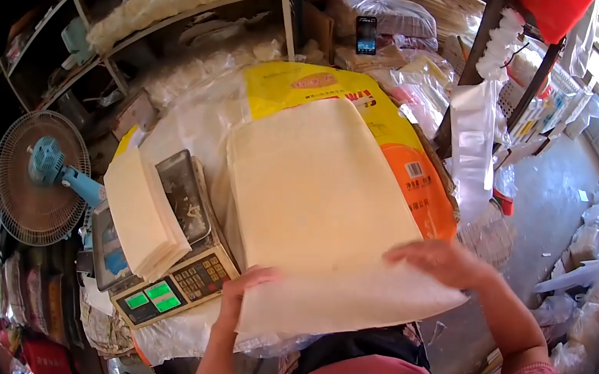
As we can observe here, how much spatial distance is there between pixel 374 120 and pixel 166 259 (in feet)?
2.02

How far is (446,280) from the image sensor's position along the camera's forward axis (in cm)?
23.9

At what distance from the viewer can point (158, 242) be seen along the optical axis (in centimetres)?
33.4

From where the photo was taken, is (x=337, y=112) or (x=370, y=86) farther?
(x=370, y=86)

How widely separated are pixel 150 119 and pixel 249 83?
432 millimetres

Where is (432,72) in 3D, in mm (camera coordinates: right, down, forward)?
(475, -434, 699)

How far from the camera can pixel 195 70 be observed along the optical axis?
0.78m

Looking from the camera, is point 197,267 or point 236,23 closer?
point 197,267

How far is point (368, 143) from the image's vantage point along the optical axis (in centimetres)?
50.6

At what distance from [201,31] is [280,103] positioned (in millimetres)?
1041

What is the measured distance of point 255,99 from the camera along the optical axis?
70.8 cm

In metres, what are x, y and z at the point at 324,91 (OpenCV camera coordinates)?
(0.073, -0.301, 0.701)

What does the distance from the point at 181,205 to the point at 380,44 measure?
89.9 cm

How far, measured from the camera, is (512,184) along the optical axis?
103.1 cm

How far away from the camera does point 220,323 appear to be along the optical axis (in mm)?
309

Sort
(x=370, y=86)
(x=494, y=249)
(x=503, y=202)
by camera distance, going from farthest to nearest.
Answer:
(x=503, y=202)
(x=494, y=249)
(x=370, y=86)

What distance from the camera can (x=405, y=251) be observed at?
0.889 ft

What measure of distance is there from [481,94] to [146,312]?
0.80m

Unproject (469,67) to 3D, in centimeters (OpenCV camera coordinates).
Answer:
(32.5, -24.6, 33.7)

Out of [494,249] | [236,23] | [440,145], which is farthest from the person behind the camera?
[236,23]

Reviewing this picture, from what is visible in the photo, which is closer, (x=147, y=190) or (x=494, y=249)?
(x=147, y=190)

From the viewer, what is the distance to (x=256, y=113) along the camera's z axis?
0.66 metres

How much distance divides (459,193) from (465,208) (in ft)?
0.12
